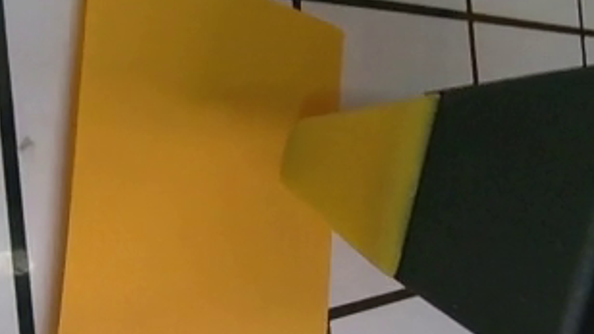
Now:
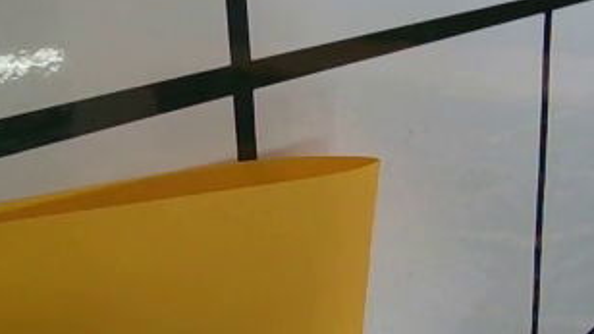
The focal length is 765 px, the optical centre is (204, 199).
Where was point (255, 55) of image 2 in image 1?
out of view
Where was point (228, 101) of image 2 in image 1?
[289, 0]
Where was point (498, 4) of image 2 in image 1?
[434, 6]
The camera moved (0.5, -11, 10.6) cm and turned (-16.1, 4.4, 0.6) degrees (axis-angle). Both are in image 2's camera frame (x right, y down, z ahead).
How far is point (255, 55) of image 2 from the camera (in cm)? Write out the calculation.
In image 1: out of view, so can't triangulate
Estimated depth: about 10.5 cm
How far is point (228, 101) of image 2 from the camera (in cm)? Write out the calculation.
In image 1: (289, 0)
Lens distortion: small
With the camera's turn undone = (289, 0) rotated by (16.1, -4.4, -0.6) degrees = (233, -254)
Parallax in y = -254 - 101 = -355 px
Pixels from centre = -254 - 199 = -453 px
Depth = (focal length * move down - pixels from centre * move ahead) / parallax = (765 * (-11) - (-453) * 10.6) / (-355) = (-8415 - (-4801.8)) / (-355) = -3613.2 / (-355) = 10.2 cm
